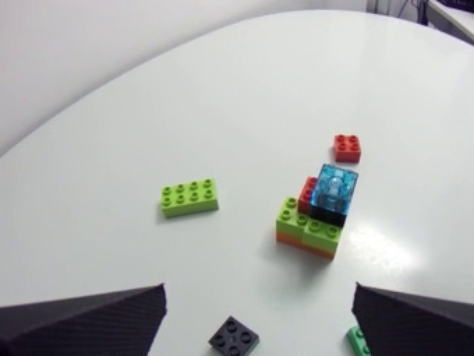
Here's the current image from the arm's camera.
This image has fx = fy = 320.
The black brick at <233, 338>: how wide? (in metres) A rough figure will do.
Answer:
0.03 metres
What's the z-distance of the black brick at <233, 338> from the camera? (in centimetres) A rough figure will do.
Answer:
25 centimetres
